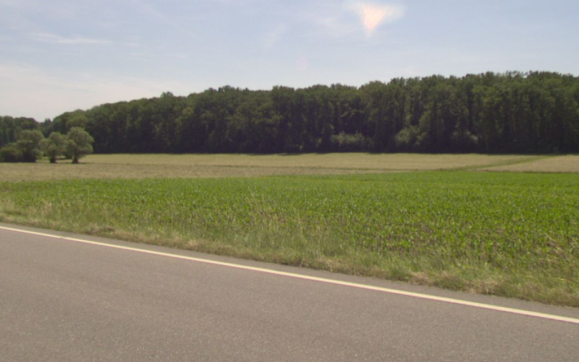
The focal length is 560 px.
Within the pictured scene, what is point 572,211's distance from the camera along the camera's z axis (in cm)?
2565

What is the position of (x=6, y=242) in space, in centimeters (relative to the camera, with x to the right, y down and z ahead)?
(-555, 116, 1110)

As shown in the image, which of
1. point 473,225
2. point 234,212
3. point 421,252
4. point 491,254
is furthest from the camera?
point 234,212

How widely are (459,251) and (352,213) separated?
30.7 feet

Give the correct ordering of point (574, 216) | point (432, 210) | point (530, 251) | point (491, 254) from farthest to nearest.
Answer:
1. point (432, 210)
2. point (574, 216)
3. point (530, 251)
4. point (491, 254)

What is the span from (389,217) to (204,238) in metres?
12.5

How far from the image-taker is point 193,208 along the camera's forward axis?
28.7m

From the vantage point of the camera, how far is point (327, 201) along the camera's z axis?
32.6 metres

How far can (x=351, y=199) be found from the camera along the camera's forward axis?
32.5 meters

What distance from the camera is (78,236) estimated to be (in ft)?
38.3

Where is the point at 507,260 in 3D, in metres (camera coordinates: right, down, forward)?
(5.22, 1.86, 13.60)

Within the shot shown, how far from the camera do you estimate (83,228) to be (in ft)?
43.1

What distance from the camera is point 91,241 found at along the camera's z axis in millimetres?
10829

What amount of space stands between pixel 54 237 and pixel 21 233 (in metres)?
1.41

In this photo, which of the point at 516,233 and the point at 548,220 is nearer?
the point at 516,233

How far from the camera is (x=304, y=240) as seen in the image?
10.8 m

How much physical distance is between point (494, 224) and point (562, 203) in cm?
1150

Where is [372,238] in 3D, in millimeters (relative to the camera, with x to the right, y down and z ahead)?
(2553, 1730, 17430)

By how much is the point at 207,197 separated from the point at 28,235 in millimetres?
24748

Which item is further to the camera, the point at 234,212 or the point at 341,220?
the point at 234,212

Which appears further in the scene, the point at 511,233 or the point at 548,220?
the point at 548,220

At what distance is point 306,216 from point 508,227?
33.0 ft

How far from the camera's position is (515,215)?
23.0 m
